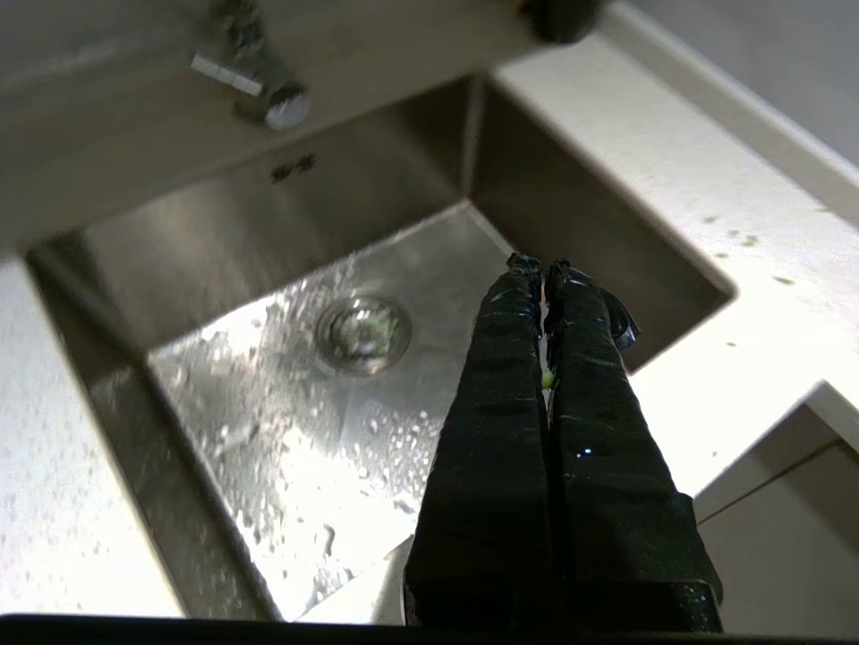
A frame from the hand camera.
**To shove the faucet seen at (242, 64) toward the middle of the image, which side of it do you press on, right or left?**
Left.

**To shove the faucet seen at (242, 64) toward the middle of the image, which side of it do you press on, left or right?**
Left.

